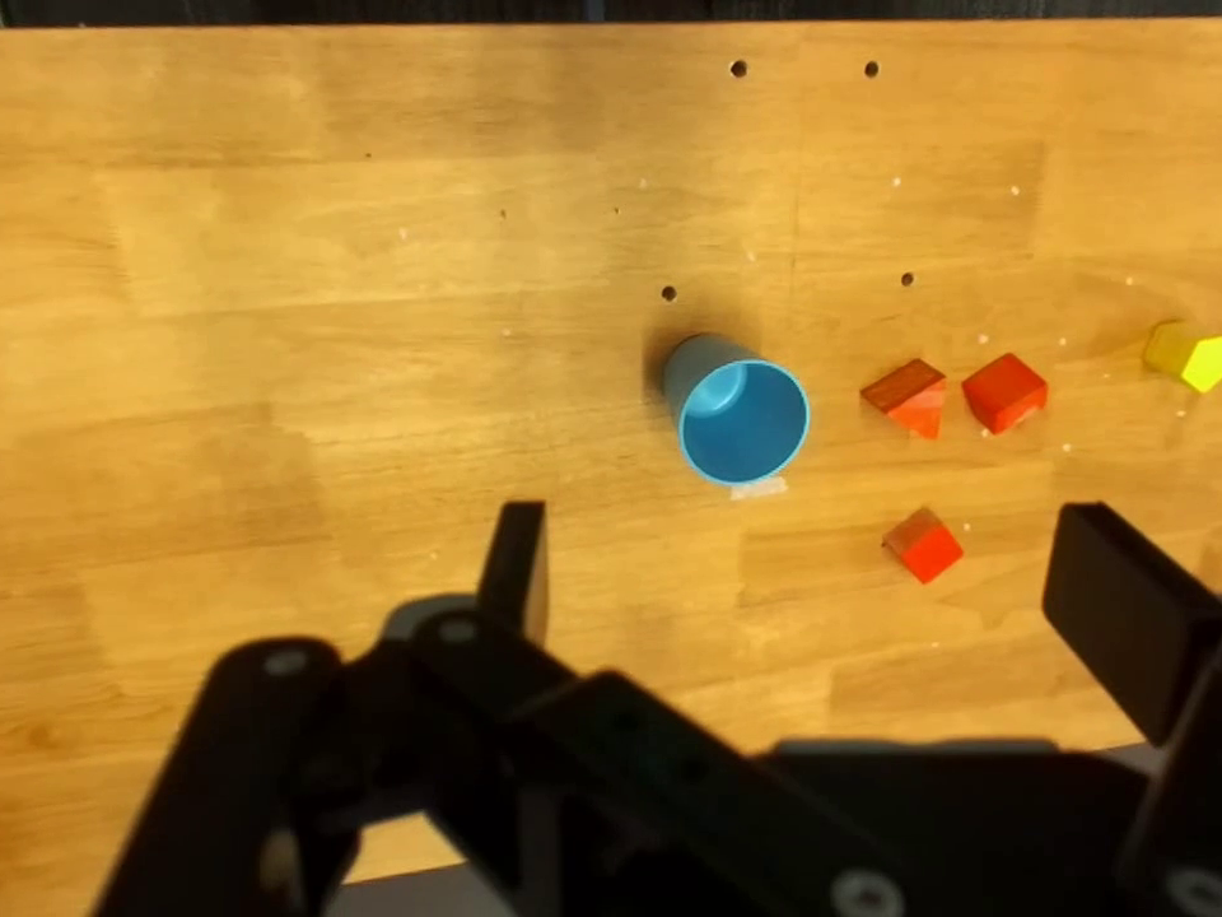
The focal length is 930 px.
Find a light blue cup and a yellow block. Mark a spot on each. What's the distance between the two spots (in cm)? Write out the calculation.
Light blue cup: at (741, 412), depth: about 60.1 cm
Yellow block: at (1188, 352), depth: about 64.8 cm
Difference in the image plane: about 31.7 cm
Depth difference = 64.8 - 60.1 = 4.7 cm
Distance = sqrt(difference in the image plane^2 + depth difference^2) = sqrt(31.7^2 + 4.7^2) = 32.0 cm
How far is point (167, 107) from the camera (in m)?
0.490
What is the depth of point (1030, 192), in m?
0.603
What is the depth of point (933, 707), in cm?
75.8
